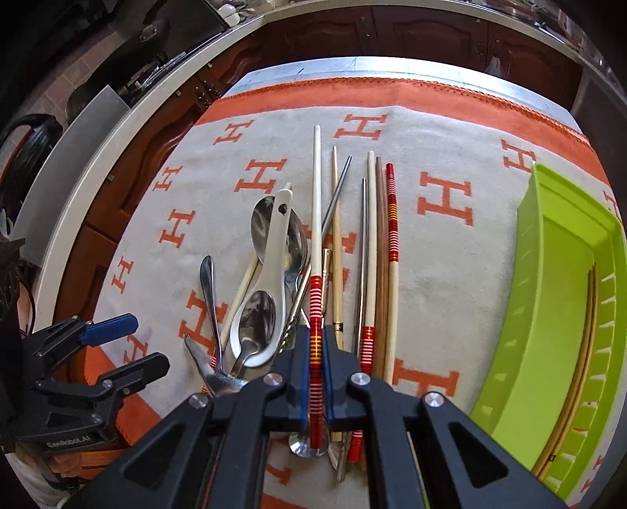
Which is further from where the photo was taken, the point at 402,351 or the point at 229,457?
the point at 402,351

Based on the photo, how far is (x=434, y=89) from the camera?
0.214 meters

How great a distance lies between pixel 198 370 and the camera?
0.548ft

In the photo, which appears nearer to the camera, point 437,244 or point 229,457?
point 229,457

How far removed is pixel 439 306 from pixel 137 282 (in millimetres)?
302

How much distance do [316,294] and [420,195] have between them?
11.9 cm

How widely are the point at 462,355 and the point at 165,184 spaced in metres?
0.387

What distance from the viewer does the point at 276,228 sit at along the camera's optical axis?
16.0cm

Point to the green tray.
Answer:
(548, 274)

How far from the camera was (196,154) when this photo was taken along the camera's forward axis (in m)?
0.283

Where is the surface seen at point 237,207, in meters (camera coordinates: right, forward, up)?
(-0.074, 0.216, 0.059)

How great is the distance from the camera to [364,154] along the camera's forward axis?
0.653ft

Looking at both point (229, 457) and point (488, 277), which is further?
point (488, 277)

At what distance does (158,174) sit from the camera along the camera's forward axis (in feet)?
0.985

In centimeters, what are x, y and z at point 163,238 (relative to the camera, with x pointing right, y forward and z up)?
(-17.4, 23.6, 3.6)

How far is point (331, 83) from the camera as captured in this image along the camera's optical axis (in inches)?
10.42

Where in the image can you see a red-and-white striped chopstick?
[315,219]

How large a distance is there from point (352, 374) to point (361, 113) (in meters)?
0.259

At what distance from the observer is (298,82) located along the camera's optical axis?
0.287 meters
